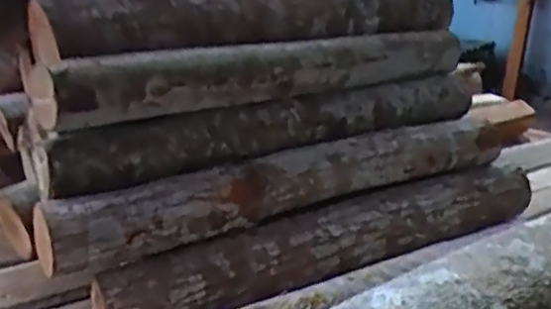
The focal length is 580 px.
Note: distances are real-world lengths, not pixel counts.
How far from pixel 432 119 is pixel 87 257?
2.910 ft

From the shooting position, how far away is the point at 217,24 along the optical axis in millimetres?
1167

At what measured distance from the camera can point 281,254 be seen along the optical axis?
3.727 feet

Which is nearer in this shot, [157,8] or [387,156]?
[157,8]

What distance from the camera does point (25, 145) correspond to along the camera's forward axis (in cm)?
130.3

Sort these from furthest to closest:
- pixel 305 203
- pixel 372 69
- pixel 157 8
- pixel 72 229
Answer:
pixel 372 69, pixel 305 203, pixel 157 8, pixel 72 229

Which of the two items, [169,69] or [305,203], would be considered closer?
[169,69]

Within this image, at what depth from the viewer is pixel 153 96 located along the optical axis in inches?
39.77

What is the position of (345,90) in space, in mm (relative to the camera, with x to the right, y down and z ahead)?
(160, -146, 1331)

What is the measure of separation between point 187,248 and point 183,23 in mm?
425

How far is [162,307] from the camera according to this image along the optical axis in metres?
1.015

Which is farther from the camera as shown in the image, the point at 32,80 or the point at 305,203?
the point at 305,203

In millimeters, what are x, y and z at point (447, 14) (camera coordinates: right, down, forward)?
(467, -381, 1583)

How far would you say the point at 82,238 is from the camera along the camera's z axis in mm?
954

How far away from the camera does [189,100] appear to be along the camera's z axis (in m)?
1.078

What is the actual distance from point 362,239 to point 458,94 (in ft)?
1.624

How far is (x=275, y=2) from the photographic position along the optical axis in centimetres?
121.9

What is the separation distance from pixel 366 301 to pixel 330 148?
0.430 m

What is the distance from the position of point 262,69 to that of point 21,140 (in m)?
0.564

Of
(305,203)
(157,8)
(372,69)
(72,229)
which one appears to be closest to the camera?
(72,229)

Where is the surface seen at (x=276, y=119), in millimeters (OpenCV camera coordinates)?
(3, -74, 1220)

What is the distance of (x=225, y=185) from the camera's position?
3.627 feet

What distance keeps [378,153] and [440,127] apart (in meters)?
0.248
